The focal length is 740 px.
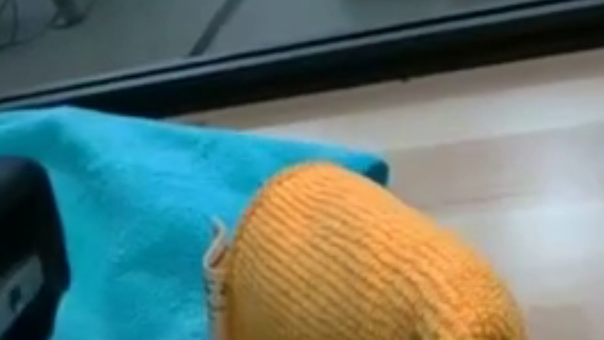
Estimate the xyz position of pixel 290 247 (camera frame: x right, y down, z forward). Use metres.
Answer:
(-0.002, 0.015, 0.139)

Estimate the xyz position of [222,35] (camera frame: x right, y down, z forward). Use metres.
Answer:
(-0.275, -0.476, 2.785)

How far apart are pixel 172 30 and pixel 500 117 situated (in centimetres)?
278.5

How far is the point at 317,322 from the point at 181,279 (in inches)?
4.89

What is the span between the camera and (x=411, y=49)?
12.77 inches

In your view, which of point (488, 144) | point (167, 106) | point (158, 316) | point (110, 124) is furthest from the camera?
point (167, 106)

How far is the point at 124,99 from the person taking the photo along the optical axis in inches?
15.00

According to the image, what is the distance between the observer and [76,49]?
313.8 cm

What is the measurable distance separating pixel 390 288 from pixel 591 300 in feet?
0.35

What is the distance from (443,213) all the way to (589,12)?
0.11 metres

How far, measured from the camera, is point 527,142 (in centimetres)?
26.6

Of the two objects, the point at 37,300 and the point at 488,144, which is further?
the point at 488,144

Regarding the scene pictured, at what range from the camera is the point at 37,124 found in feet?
1.09

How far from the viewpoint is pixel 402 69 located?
0.33 metres

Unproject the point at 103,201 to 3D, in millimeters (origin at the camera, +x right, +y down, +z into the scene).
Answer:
(-71, 12, 282)

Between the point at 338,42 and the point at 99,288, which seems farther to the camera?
the point at 338,42

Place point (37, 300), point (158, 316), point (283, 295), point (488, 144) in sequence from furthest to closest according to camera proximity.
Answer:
point (488, 144), point (158, 316), point (37, 300), point (283, 295)

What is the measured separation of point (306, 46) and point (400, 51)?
4.7cm

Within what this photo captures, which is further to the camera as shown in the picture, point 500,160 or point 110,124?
point 110,124

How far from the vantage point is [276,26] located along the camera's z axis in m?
2.71

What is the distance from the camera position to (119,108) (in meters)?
0.38

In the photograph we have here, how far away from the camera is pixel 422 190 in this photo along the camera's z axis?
26.3cm

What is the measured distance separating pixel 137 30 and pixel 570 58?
291.6cm
